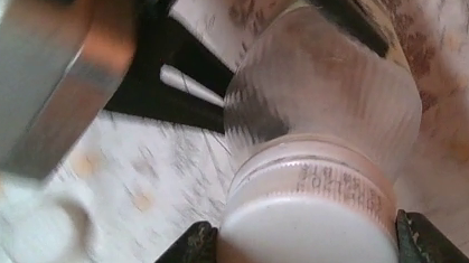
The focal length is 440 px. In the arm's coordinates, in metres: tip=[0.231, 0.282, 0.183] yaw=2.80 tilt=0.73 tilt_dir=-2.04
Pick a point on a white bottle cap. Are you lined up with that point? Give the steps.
White bottle cap: at (311, 256)
Spot straight below the gripper: (305, 238)
Error right in the picture ≈ 0.001 m
Error up in the picture ≈ -0.003 m
Picture right, in the arm's axes = (cos(yaw), sin(yaw)) = (cos(2.80), sin(2.80)) = (-0.942, 0.335)
Picture up, in the arm's axes = (-sin(yaw), cos(yaw)) = (-0.335, -0.942)
Move = error right · picture right + error up · picture up = 0.001 · (-0.942, 0.335) + (-0.003) · (-0.335, -0.942) = (0.000, 0.003) m
Goal = tip + move = (0.231, 0.282) + (0.000, 0.003) = (0.231, 0.285) m
Length of the move = √(0.000² + 0.003²) = 0.003 m
Lined up (within 0.02 m)? 0.003 < 0.02, so yes
